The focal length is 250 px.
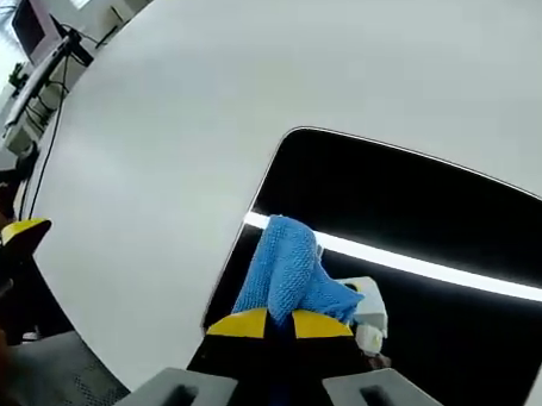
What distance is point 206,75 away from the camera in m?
0.248

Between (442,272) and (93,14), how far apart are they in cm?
423.7

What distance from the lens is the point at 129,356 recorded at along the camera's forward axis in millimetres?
153

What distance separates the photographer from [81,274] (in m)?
0.199

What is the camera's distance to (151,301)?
166 mm

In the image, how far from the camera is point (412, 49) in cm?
18.8

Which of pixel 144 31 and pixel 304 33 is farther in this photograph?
pixel 144 31

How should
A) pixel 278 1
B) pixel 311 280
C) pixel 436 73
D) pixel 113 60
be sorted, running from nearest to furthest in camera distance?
pixel 311 280
pixel 436 73
pixel 278 1
pixel 113 60

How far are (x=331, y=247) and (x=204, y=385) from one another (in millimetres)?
105

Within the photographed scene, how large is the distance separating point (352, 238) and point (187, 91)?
0.227m

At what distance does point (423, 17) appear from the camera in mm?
205

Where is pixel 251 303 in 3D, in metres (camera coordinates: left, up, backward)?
(0.009, -0.047, -0.111)

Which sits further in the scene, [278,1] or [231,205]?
[278,1]

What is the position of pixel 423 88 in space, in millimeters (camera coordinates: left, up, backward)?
(-130, 96, -168)

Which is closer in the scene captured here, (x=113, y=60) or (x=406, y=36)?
(x=406, y=36)

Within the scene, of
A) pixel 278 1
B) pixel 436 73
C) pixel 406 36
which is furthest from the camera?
pixel 278 1

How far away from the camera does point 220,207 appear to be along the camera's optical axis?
0.178 metres

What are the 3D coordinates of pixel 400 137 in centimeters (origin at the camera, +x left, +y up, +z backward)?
(-9.2, 4.6, -15.7)

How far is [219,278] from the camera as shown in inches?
6.07

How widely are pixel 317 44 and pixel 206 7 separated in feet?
0.948

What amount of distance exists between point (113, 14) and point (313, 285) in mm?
4224

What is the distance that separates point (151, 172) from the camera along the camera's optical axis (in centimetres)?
21.5

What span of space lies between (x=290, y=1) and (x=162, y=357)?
0.442 m
